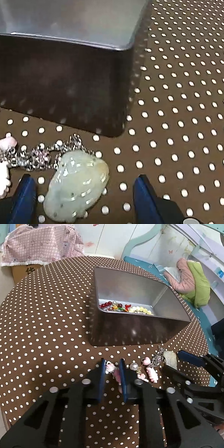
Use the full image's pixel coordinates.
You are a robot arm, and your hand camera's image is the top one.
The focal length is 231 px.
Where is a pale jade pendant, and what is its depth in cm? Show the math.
Position in the image: (77, 191)
Edge pixels: (51, 178), (99, 198)
Size in pixels = √((99 - 51)² + (198 - 178)²) = 52 px
True size ≈ 2.9 cm
Depth = focal length × true size / size in pixels = 231 × 2.9 / 52 = 12.9 cm
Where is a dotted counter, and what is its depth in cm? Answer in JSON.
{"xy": [215, 88], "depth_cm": 16.9}
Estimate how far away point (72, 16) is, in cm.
19.0
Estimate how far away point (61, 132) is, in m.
0.154
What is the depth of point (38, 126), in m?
0.158
